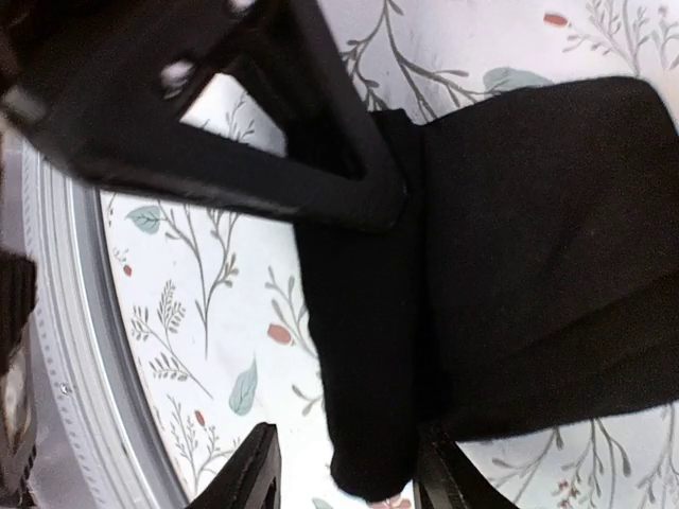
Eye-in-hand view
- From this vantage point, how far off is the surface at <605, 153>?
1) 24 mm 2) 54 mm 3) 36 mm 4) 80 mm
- 4
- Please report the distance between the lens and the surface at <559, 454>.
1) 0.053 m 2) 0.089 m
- 2
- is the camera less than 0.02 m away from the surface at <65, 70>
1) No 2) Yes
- 1
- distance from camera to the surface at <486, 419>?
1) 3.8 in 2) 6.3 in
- 1
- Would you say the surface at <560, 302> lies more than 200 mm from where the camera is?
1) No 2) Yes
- 1
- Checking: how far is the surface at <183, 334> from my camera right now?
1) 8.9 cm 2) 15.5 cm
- 2
